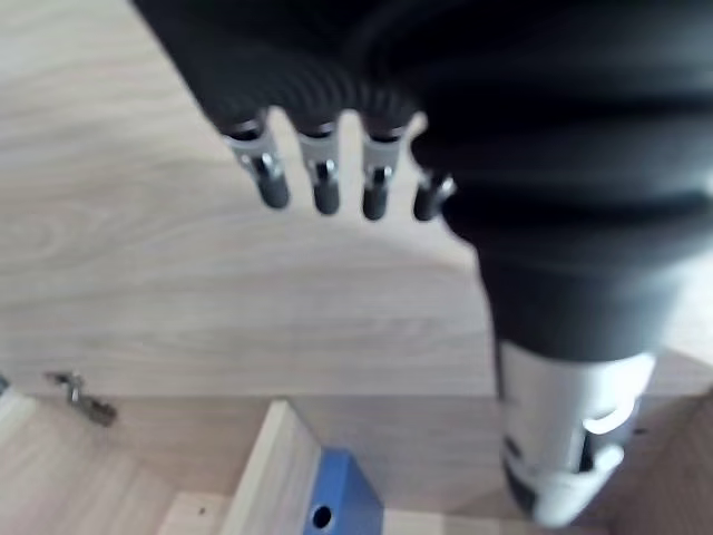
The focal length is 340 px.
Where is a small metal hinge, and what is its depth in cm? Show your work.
Location: (78, 395)
Opposite edges: (55, 372), (112, 424)
Apparent span = sqrt((112 - 55)^2 + (424 - 372)^2) = 77 px
Physical span ≈ 10.3 cm
Distance = focal length * physical span / apparent span = 340 * 10.3 / 77 = 45.5 cm
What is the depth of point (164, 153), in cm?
22.4
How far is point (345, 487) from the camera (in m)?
0.406
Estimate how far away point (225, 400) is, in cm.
35.9
